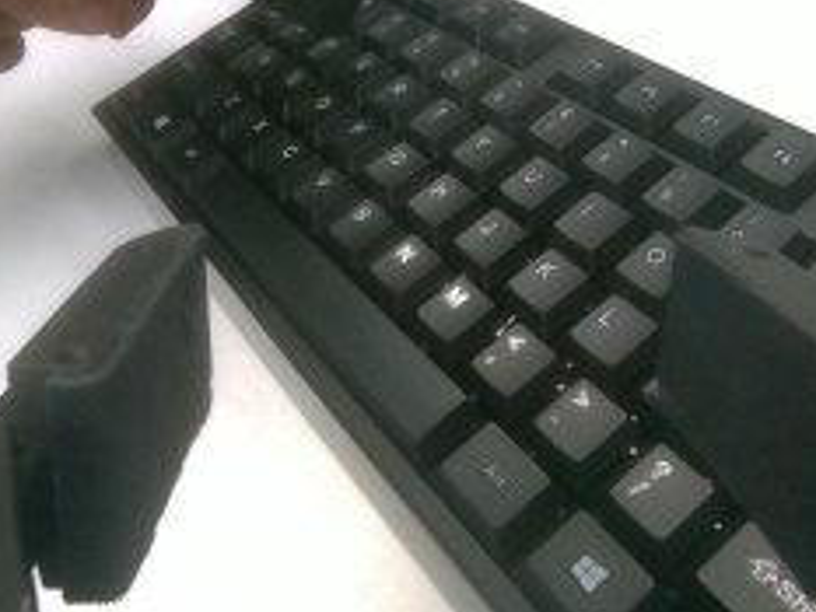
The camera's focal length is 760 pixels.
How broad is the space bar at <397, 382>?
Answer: It's about 17 mm across.
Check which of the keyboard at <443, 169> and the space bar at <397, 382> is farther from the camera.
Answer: That's the keyboard.
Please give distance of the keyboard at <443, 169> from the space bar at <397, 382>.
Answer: Around 67 mm, point to point.
